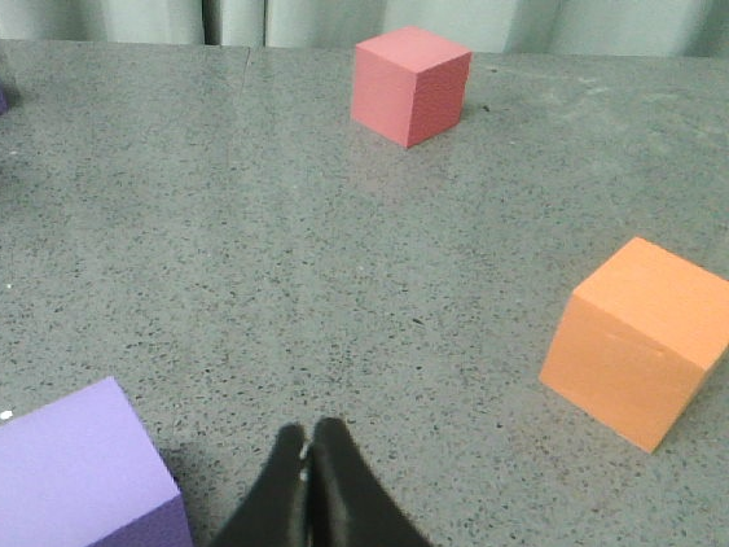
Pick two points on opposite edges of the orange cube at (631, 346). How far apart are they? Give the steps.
Actual span ≈ 8.4 cm
Opposite edges: (586, 413), (689, 262)
Span in pixels = √((689 − 586)² + (413 − 262)²) = 183 px
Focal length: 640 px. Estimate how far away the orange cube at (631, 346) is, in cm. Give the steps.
Distance from the camera = focal length × actual span ÷ span in pixels = 640 × 8.4 ÷ 183 = 29.4 cm
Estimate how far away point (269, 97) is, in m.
0.54
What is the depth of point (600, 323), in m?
0.28
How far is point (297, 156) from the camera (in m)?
0.47
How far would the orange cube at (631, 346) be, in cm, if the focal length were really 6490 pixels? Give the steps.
Distance from the camera = focal length × actual span ÷ span in pixels = 6490 × 8.4 ÷ 183 = 297.9 cm
